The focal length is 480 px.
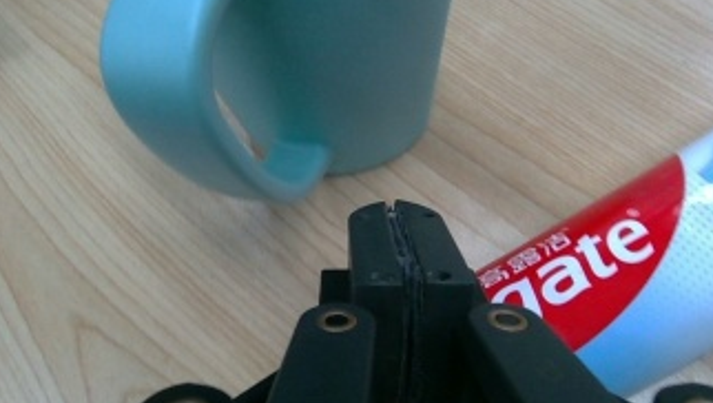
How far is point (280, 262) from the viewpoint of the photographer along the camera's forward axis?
0.147 m

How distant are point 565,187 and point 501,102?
1.45 inches

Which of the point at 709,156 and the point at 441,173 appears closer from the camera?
the point at 709,156

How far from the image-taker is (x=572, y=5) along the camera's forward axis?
0.182 meters

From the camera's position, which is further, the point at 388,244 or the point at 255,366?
the point at 255,366

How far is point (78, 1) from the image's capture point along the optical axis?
21.9cm

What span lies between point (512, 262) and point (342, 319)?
0.057 meters

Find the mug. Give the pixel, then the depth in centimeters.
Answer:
[324,63], 10.7 centimeters

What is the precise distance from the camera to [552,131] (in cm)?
15.7

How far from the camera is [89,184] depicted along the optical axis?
169mm

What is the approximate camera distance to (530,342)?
64 millimetres

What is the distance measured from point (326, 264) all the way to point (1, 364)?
103 mm

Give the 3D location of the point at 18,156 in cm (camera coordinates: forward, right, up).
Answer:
(18.0, -12.8, 1.7)

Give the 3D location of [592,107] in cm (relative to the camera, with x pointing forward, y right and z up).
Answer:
(16.0, 7.8, 3.1)

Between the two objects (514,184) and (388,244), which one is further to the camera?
(514,184)

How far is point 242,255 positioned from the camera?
149 mm

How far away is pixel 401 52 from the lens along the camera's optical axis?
0.114 metres

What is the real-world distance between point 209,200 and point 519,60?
0.118m
